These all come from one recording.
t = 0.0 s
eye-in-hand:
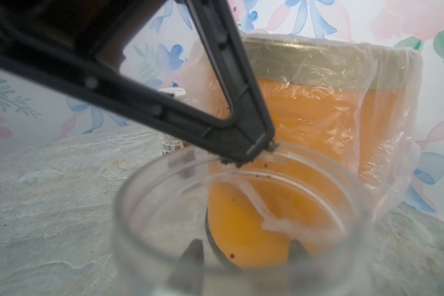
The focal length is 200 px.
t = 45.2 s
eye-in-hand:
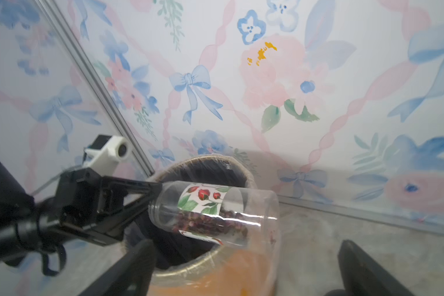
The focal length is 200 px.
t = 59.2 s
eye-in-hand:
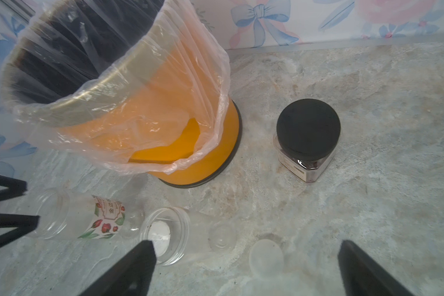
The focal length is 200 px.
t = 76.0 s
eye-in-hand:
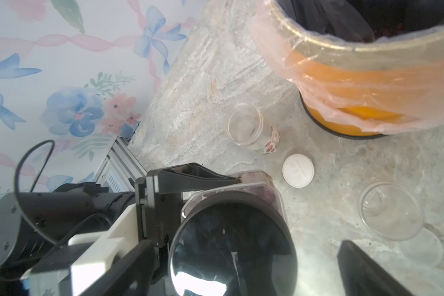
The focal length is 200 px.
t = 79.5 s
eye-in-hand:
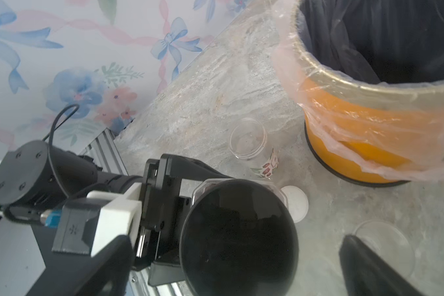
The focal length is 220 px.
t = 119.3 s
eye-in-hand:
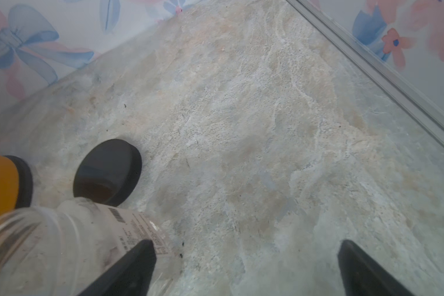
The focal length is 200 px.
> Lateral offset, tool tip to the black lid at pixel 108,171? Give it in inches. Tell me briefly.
Should be 7.7 inches to the left.
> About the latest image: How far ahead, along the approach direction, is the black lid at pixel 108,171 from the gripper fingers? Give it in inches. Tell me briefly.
About 6.2 inches.
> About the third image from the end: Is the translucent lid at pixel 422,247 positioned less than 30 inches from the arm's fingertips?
yep
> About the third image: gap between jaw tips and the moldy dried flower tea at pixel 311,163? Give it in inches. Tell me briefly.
Close to 7.8 inches.
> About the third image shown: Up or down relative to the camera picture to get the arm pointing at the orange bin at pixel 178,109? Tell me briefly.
Shift up.
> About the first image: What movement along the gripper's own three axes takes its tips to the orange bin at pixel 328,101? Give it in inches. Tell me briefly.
I'd say 2.4 inches to the right, 1.8 inches up and 3.4 inches forward.
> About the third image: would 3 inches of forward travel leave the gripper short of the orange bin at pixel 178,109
yep
